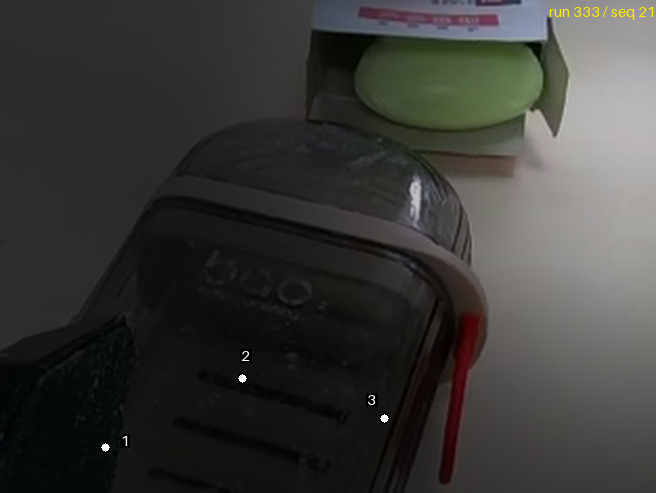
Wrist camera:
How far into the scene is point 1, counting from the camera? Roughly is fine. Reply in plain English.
Approximately 3 inches.

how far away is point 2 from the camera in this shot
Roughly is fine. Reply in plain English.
About 6 inches from the camera.

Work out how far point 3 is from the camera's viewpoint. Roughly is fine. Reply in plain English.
Somewhere near 5 inches.

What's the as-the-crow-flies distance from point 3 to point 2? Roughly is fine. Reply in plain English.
That's roughly 1 inch.

